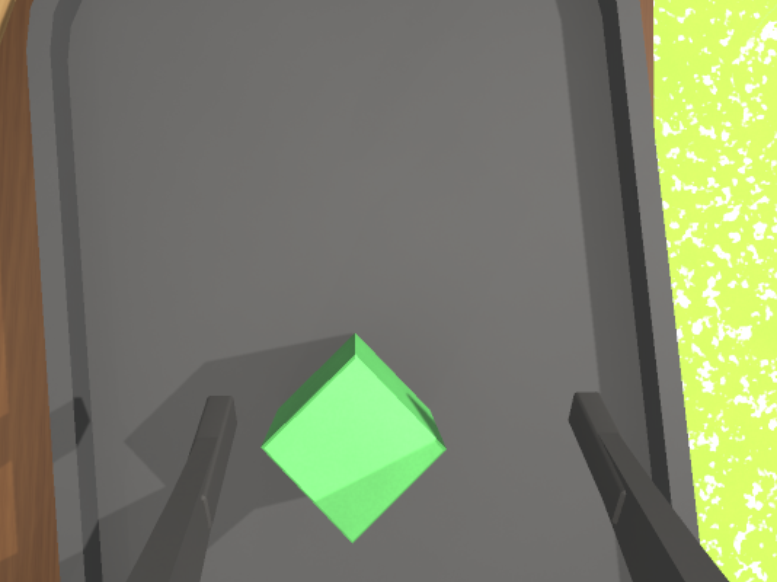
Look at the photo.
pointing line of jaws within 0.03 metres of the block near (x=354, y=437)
yes

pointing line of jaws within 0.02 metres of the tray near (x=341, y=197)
no

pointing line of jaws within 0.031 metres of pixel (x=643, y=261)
no

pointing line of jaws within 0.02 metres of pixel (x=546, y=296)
no

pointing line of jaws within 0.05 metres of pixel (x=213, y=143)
no

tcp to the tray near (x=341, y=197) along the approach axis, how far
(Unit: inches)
About 2.4 inches along the axis.

